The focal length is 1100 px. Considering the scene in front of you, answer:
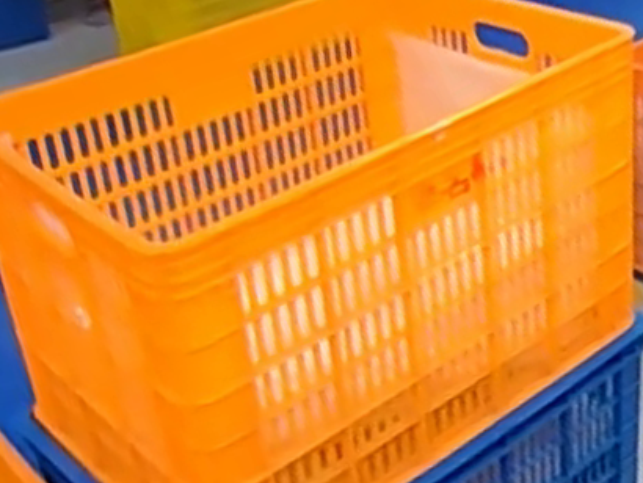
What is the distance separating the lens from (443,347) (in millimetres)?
1161

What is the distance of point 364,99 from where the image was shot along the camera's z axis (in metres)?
1.556

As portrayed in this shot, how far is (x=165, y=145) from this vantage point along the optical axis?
4.563 feet

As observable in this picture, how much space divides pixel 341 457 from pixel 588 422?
0.374 meters

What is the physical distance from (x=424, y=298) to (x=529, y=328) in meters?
0.190

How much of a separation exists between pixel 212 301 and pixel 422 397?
12.55 inches

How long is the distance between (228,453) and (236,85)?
1.733 feet

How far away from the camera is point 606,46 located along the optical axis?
3.820ft

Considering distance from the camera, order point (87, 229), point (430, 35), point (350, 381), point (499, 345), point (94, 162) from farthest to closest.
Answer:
point (430, 35), point (94, 162), point (499, 345), point (350, 381), point (87, 229)

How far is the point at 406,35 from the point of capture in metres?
1.499

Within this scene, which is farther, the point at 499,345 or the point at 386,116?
the point at 386,116

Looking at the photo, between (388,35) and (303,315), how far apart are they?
1.959 ft

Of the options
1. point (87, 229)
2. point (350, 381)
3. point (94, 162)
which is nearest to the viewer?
point (87, 229)

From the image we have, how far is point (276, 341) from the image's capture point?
1022mm

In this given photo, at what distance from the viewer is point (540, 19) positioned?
134.8cm

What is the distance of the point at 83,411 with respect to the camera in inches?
48.65

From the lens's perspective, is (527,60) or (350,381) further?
(527,60)

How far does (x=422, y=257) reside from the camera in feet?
3.637

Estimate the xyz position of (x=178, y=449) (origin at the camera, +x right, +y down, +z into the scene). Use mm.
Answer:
(-130, 189, 1038)

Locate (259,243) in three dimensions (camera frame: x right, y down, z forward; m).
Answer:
(-0.053, 0.002, 0.959)

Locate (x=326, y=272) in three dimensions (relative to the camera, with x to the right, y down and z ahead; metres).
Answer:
(0.005, 0.028, 1.026)

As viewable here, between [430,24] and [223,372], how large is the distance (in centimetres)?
69.4

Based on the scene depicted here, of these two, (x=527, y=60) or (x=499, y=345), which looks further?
(x=527, y=60)
